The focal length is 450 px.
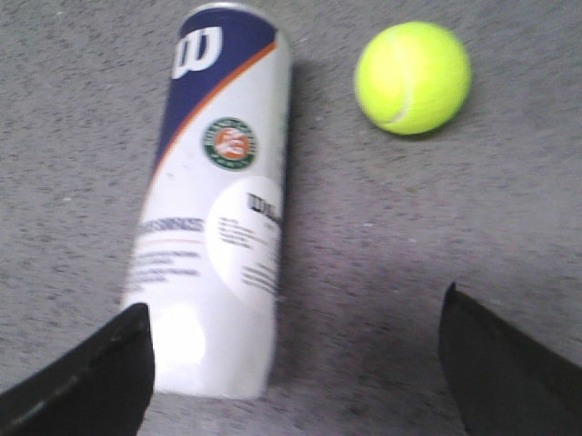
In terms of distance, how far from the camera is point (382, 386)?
0.239 m

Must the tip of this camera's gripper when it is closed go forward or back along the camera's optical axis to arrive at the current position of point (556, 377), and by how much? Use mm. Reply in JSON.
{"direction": "back", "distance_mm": 42}

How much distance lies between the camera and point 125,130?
1.043 feet

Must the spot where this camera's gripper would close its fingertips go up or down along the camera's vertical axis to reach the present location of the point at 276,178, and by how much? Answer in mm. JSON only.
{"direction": "up", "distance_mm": 48}

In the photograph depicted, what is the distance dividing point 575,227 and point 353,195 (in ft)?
0.428

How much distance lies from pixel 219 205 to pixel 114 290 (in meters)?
0.107

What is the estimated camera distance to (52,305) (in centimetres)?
27.0

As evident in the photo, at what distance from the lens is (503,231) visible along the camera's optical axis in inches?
10.57

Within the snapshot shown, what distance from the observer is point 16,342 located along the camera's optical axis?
0.863ft

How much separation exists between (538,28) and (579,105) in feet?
0.229

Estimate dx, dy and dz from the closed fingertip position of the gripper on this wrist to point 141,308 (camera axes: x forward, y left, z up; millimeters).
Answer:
(-8, 38, 8)

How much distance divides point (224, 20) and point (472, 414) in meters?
0.228

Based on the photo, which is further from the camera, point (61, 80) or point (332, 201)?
point (61, 80)

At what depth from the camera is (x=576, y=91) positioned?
0.999 feet

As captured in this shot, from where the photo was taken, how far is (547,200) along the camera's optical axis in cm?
27.4

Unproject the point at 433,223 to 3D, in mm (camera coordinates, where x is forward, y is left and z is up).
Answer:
(273, -88, -10)

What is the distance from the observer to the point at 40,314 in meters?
0.269

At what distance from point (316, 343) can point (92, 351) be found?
0.178m

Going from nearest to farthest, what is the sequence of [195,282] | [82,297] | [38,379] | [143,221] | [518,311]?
1. [38,379]
2. [195,282]
3. [143,221]
4. [518,311]
5. [82,297]

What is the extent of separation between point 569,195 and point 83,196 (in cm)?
30.8

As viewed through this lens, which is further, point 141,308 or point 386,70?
point 386,70

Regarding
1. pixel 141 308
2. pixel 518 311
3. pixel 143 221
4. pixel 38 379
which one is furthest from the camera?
pixel 518 311

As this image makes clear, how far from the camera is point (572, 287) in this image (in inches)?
9.95

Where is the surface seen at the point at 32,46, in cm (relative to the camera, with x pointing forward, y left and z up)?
(35.6, 20.2, 12.7)

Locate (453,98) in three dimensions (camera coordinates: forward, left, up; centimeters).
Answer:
(26.2, -9.6, 6.3)

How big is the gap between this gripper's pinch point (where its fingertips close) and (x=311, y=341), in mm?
142

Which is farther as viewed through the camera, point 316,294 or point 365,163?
point 365,163
